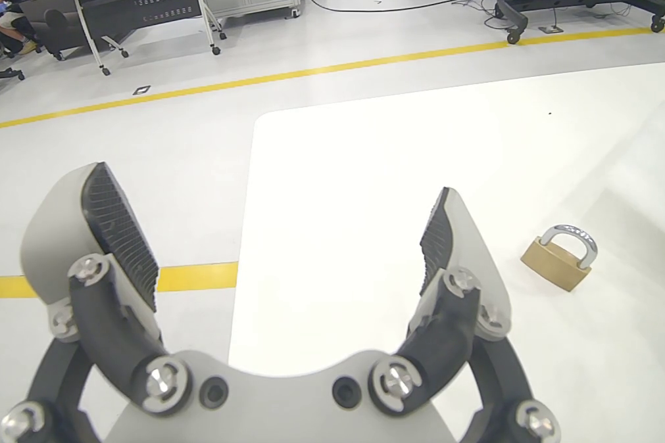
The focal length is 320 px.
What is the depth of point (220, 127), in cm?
188.3
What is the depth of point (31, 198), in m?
1.714
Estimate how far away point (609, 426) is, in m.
0.193
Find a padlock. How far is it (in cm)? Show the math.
Location: (546, 258)
Opposite edges: (540, 237), (588, 272)
Size in pixels = √((588 - 540)² + (272 - 237)²) = 59 px
True size ≈ 4.5 cm
Distance = focal length · true size / size in pixels = 320 · 4.5 / 59 = 24.4 cm
